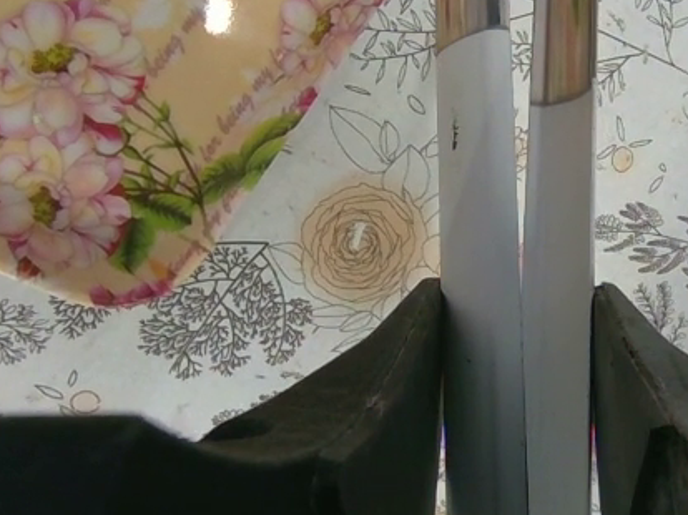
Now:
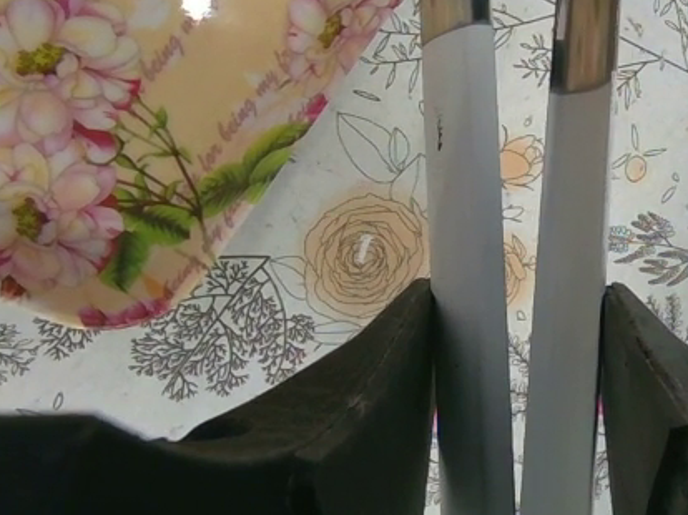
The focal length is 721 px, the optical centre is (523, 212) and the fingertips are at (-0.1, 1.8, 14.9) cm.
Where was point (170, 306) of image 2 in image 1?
[174, 287]
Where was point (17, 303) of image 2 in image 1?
[32, 282]
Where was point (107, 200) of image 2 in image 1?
[115, 188]
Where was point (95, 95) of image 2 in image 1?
[103, 91]
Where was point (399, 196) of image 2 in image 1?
[391, 186]
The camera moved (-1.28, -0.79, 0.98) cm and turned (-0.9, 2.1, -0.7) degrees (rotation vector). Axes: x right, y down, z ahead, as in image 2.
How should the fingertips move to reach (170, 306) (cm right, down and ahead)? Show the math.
Match in image 1: (174, 287)
Lens distortion: small
Corrected for the turn = (174, 287) rotated by (0.9, -2.1, 0.7) degrees = (140, 272)
Disparity in y = 272 − 306 = -34 px
Pixels from centre = 272 − 212 = 60 px
Depth = (focal length × move down − pixels from centre × move ahead) ÷ disparity = (721 × (-0.79) − 60 × 0.98) ÷ (-34) = (-569.59 − 58.8) ÷ (-34) = -628.39 ÷ (-34) = 18.5 cm
Right of the camera = (x − centre x) × depth ÷ focal length = (170 − 523) × 18.5 ÷ 721 = -9.1 cm
Down from the camera = (y − centre y) × depth ÷ focal length = (306 − 212) × 18.5 ÷ 721 = 2.4 cm
From the fingertips = (right, down, depth) − fingertips = (-9.1, 2.4, 18.5) − (-0.1, 1.8, 14.9) = (-9.0, 0.6, 3.6) cm
Between the fingers? no
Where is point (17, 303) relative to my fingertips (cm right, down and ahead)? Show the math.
Match in image 1: (32, 282)
Lens distortion: small
Corrected for the turn = (32, 282) rotated by (0.9, -2.1, 0.7) degrees = (-8, 266)
Disparity in y = 266 − 303 = -37 px
Pixels from centre = 266 − 212 = 54 px
Depth = (focal length × move down − pixels from centre × move ahead) ÷ disparity = (721 × (-0.79) − 54 × 0.98) ÷ (-37) = (-569.59 − 52.92) ÷ (-37) = -622.51 ÷ (-37) = 16.8 cm
Right of the camera ≈ -12.0 cm
Down from the camera ≈ 2.1 cm
From the fingertips = (right, down, depth) − fingertips = (-12.0, 2.1, 16.8) − (-0.1, 1.8, 14.9) = (-11.9, 0.3, 1.9) cm
Between the fingers? no
